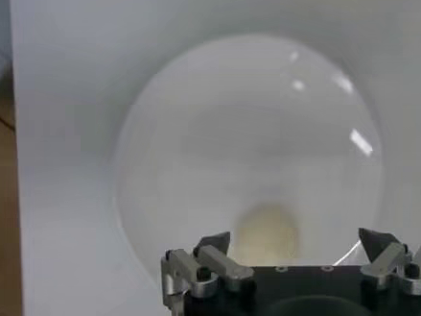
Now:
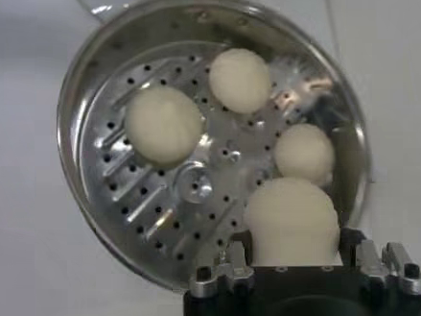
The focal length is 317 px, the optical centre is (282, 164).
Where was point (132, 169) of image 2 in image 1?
out of view
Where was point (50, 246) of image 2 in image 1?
out of view
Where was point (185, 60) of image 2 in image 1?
out of view
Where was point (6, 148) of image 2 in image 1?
out of view
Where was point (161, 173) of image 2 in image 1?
out of view
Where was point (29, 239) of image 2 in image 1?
out of view
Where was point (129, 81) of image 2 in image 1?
out of view
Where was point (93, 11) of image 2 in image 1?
out of view
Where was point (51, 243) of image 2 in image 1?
out of view
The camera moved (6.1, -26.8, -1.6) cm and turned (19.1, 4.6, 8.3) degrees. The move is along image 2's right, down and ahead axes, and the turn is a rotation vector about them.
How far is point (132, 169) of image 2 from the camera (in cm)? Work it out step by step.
Same point in image 1: out of view, so can't triangulate
Depth by eye ≈ 30.9 cm
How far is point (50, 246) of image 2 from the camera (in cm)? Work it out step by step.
Same point in image 1: out of view, so can't triangulate
Depth by eye ≈ 38.1 cm
